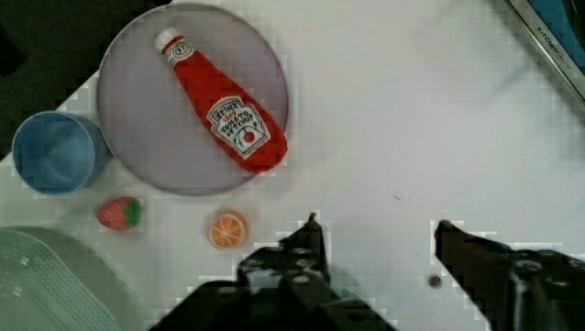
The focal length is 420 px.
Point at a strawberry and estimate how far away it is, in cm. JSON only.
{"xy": [120, 213], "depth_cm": 54.6}
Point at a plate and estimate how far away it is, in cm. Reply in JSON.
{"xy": [138, 130], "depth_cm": 55.8}
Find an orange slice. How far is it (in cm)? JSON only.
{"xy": [228, 229], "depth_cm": 56.0}
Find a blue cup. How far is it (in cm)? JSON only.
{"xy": [55, 151], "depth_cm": 54.5}
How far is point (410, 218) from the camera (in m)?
0.57
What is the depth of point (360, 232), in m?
0.57
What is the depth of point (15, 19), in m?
1.22
